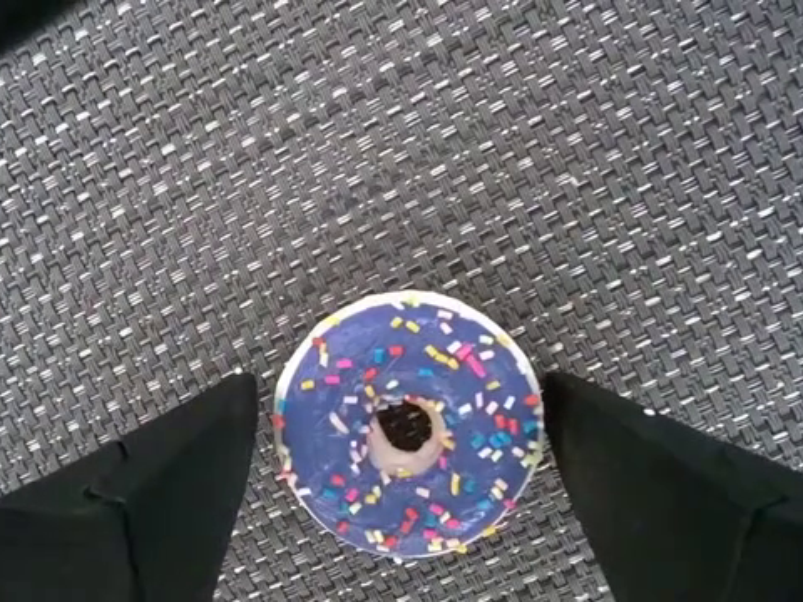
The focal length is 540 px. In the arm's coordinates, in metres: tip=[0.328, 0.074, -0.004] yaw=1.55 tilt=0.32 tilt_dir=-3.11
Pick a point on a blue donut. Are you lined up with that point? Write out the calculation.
Blue donut: pixel (407, 348)
Spot straight below the gripper: (407, 401)
Gap right in the image ≈ -0.001 m
Gap up in the image ≈ 0.012 m
Image right, in the arm's axes = (cos(yaw), sin(yaw)) = (cos(1.55), sin(1.55)) = (0.021, 1.000)
Image up, in the arm's axes = (-sin(yaw), cos(yaw)) = (-1.000, 0.021)
Move = gap right * image right + gap up * image up = -0.001 * (0.021, 1.000) + 0.012 * (-1.000, 0.021) = (-0.012, -0.001) m
New position = tip + move = (0.328, 0.074) + (-0.012, -0.001) = (0.316, 0.073) m
Length of the move = sqrt((-0.012)^2 + (-0.001)^2) = 0.012 m
Lined up (within 0.02 m)? 0.012 < 0.02, so yes
